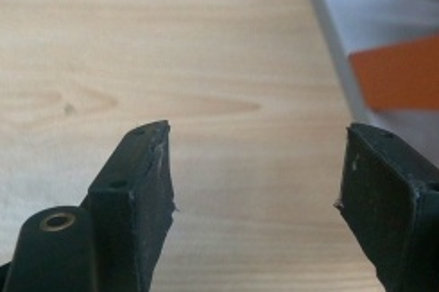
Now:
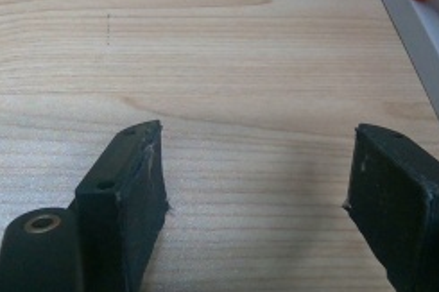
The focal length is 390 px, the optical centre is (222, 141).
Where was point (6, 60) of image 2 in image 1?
[63, 167]
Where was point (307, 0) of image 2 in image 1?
[289, 105]
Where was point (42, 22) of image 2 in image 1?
[87, 133]
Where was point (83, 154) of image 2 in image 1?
hidden
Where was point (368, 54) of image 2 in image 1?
[334, 152]
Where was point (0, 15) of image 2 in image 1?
[56, 128]
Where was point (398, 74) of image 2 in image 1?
hidden
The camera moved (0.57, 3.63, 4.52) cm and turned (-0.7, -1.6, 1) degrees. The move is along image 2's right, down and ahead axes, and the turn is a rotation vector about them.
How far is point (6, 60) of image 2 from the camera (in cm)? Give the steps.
Match in image 1: (63, 167)
Lens distortion: small
Without the rotation = (63, 167) rotated by (0.7, 1.6, -1) degrees = (76, 165)
Disparity in y = 165 - 60 = 105 px
Pixels from centre = 165 - 141 = 24 px
Depth = (focal length * move down - pixels from centre * move ahead) / disparity = (390 * 3.63 - 24 * 4.52) / 105 = (1415.7 - 108.48) / 105 = 1307.22 / 105 = 12.4 cm
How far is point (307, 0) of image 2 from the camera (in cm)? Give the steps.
Match in image 1: (289, 105)
Lens distortion: small
Without the rotation = (289, 105) rotated by (0.7, 1.6, -1) degrees = (300, 99)
Disparity in y = 99 - 0 = 99 px
Pixels from centre = 99 - 141 = -42 px
Depth = (focal length * move down - pixels from centre * move ahead) / disparity = (390 * 3.63 - (-42) * 4.52) / 99 = (1415.7 - (-189.84)) / 99 = 1605.54 / 99 = 16.2 cm
